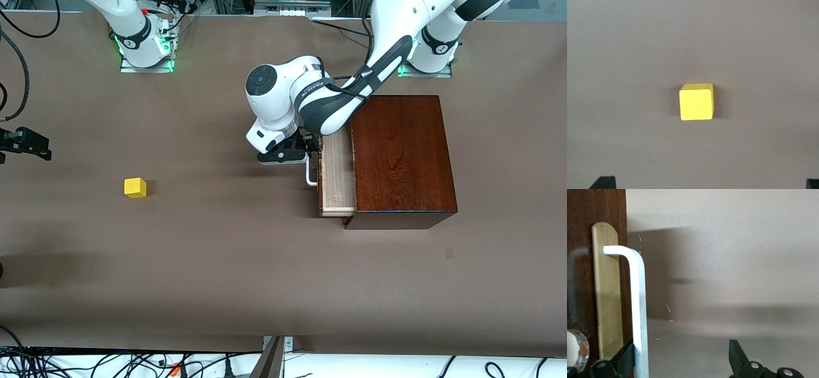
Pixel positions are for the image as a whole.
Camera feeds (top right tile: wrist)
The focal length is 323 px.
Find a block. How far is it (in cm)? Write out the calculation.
Location: (696, 102)
Endpoints: (679, 102), (714, 102)
Size in pixels = 714 - 679 = 35 px
Physical size ≈ 5.3 cm
Depth = focal length · physical size / size in pixels = 323 · 5.3 / 35 = 48.9 cm
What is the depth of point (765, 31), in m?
0.535
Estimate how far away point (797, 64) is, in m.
0.544
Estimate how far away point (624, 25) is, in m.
0.534
